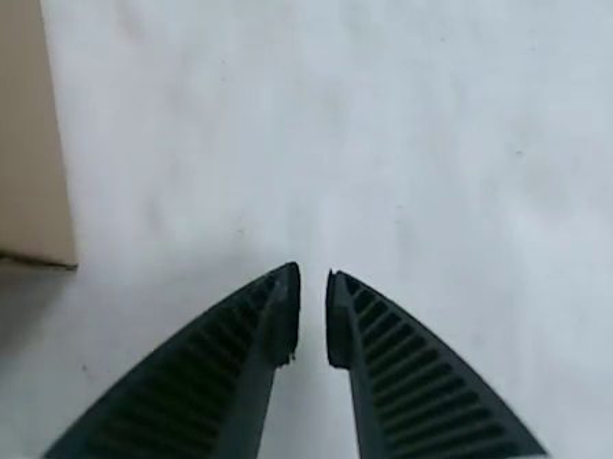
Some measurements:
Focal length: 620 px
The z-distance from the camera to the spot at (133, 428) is 0.092 m.
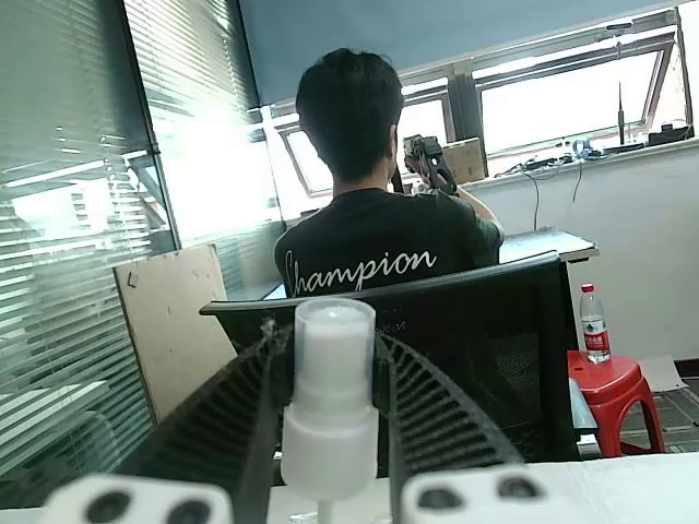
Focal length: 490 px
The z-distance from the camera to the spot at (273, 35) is 2.158 m.
